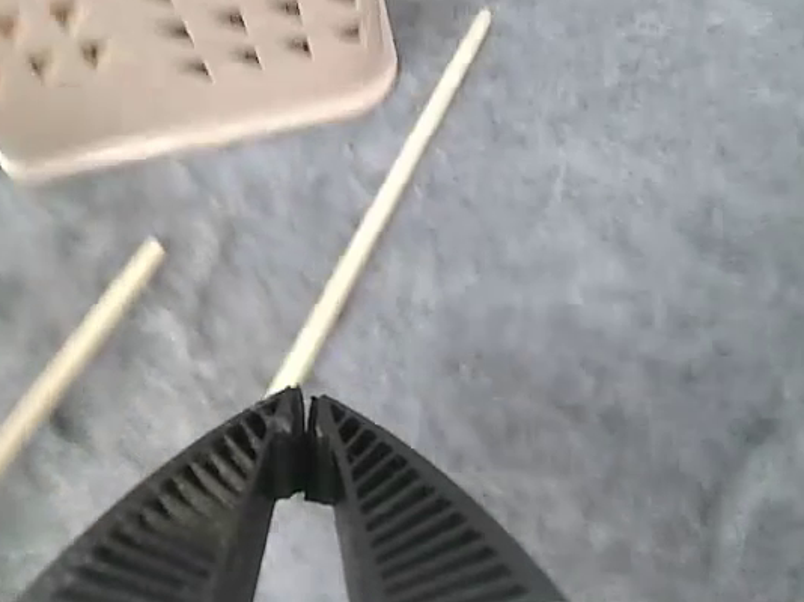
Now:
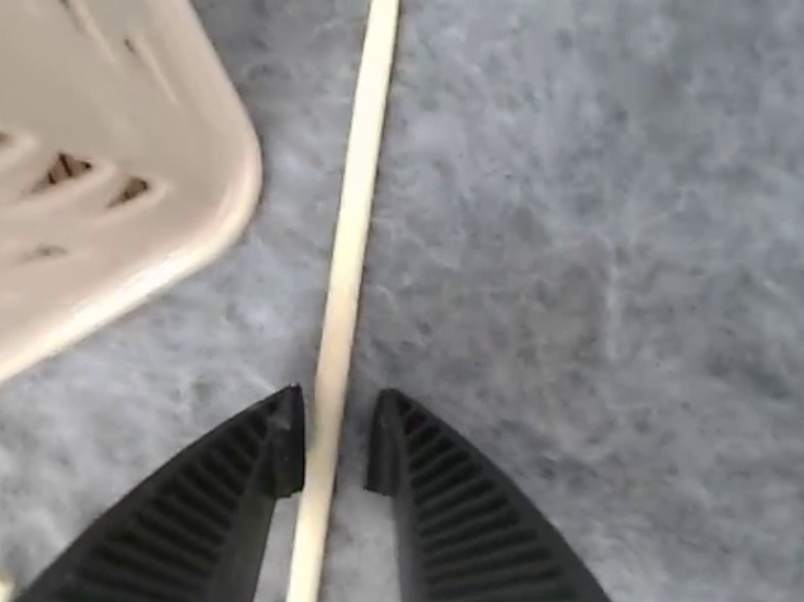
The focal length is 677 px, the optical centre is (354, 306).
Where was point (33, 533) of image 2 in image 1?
[187, 235]
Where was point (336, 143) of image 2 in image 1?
[438, 79]
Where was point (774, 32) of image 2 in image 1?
[675, 86]
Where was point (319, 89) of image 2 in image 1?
[437, 53]
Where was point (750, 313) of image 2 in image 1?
[631, 210]
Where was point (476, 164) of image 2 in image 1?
[510, 107]
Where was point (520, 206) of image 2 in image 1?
[527, 133]
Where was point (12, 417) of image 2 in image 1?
[198, 170]
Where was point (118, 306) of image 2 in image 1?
[288, 125]
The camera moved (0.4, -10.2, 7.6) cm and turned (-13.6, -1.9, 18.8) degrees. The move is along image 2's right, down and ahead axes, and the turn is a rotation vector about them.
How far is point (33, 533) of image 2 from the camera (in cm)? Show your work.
Same point in image 1: (187, 235)
Lens distortion: small
Corrected for the turn = (187, 235) rotated by (13.6, 1.9, -18.8) degrees = (162, 127)
Shift in y = 127 − 533 = -406 px
Pixels from centre = 127 − 306 = -179 px
Depth = (focal length × move down − pixels from centre × move ahead) ÷ shift = (677 × (-10.2) − (-179) × 7.6) ÷ (-406) = (-6905.4 − (-1360.4)) ÷ (-406) = -5545 ÷ (-406) = 13.7 cm
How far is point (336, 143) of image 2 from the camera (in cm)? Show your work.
Same point in image 1: (438, 79)
Lens distortion: small
Corrected for the turn = (438, 79) rotated by (13.6, 1.9, -18.8) degrees = (356, -139)
Shift in y = -139 − 143 = -282 px
Pixels from centre = -139 − 306 = -445 px
Depth = (focal length × move down − pixels from centre × move ahead) ÷ shift = (677 × (-10.2) − (-445) × 7.6) ÷ (-282) = (-6905.4 − (-3382)) ÷ (-282) = -3523.4 ÷ (-282) = 12.5 cm
